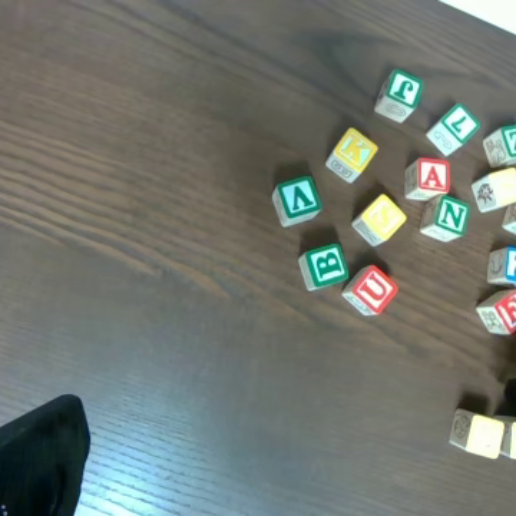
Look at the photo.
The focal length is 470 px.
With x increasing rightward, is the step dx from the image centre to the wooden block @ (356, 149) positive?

Yes.

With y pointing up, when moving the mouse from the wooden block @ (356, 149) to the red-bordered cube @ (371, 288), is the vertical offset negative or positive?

Negative.

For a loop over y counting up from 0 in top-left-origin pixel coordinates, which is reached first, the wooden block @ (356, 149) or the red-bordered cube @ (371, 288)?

The wooden block.

